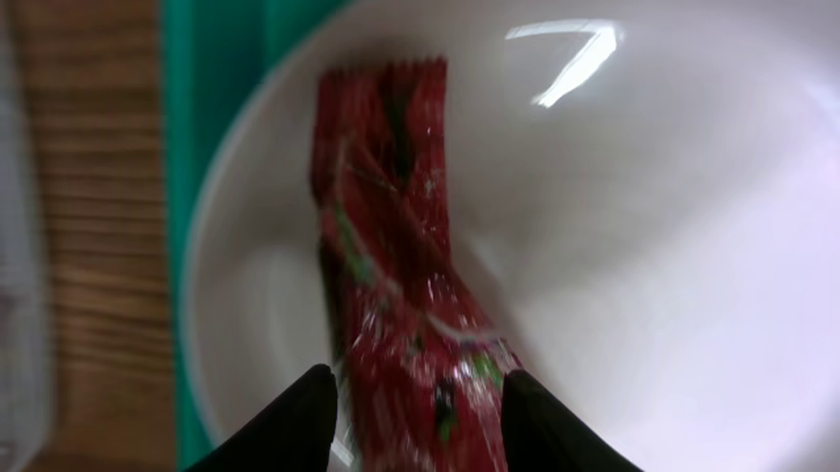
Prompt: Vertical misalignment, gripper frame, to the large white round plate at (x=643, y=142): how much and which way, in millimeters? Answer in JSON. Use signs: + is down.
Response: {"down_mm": -48}

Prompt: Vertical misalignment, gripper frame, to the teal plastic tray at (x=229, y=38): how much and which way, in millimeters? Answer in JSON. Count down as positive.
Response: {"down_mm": -70}

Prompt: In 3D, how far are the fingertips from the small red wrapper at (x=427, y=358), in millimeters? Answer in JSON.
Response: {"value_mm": 11}

